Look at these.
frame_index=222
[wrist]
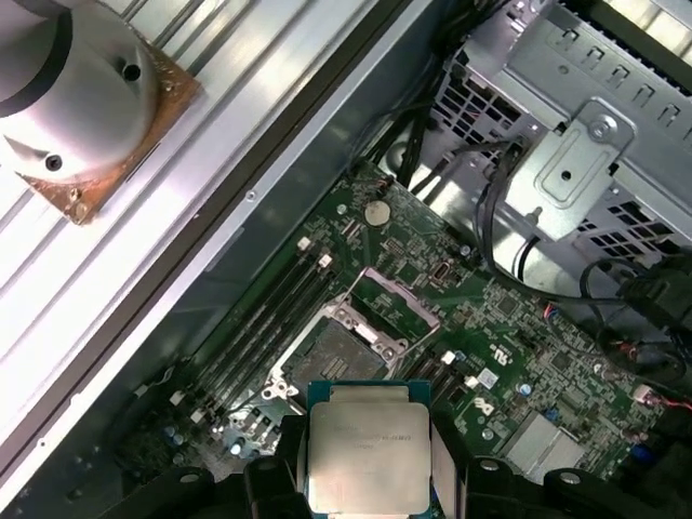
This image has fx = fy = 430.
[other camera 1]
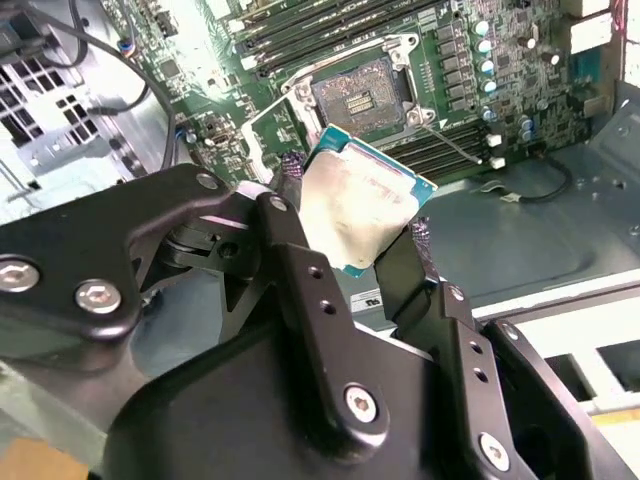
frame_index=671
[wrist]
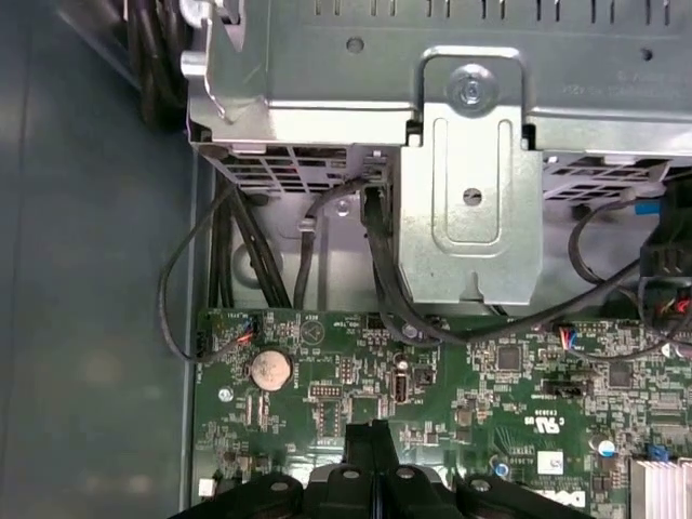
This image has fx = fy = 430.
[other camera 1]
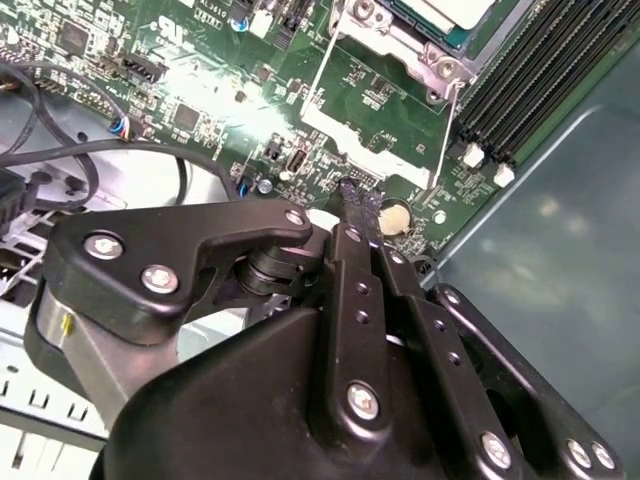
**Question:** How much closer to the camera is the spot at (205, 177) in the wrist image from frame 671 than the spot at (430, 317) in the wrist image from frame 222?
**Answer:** 10.2 centimeters

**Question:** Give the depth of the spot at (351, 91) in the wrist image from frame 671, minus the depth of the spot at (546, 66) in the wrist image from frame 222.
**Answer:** -11.4 centimeters

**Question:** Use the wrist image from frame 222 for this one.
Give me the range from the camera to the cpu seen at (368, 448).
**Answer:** 14.9 centimeters

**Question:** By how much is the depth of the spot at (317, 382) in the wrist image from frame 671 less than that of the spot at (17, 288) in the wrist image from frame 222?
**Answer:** 13.4 centimeters

